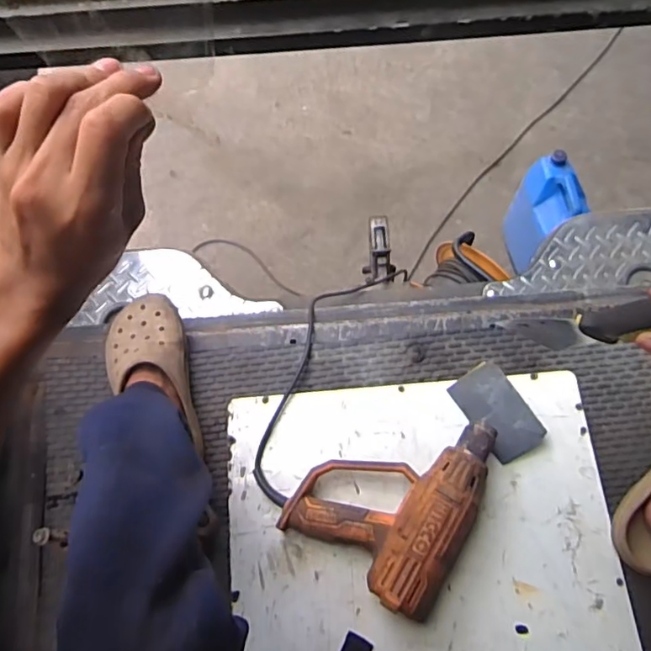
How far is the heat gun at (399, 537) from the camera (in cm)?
65.5
